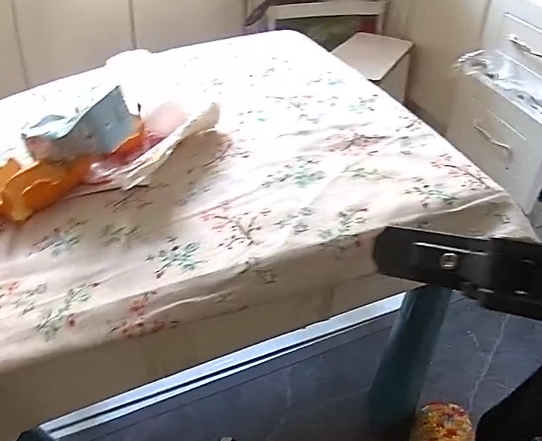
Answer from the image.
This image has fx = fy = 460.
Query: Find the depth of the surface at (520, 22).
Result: 83.9 cm
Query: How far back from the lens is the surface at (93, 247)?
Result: 33.4 cm
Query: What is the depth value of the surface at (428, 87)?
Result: 122.4 cm
